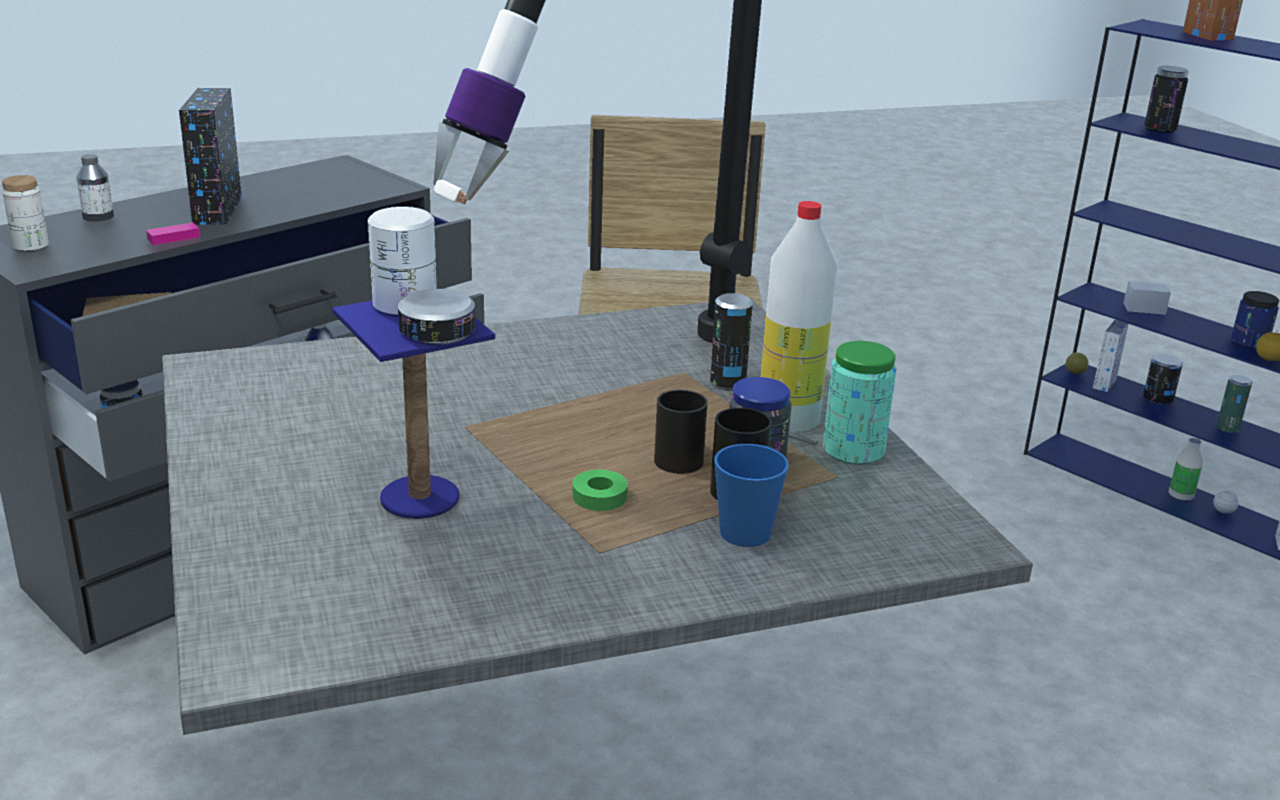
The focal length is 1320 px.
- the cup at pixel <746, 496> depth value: 1.51m
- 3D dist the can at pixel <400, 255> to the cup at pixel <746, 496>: 0.48m
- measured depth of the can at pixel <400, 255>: 1.49m
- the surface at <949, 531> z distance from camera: 1.60m
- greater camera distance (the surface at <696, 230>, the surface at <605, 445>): the surface at <696, 230>
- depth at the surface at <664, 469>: 1.71m
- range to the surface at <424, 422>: 1.57m
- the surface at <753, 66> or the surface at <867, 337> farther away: the surface at <867, 337>
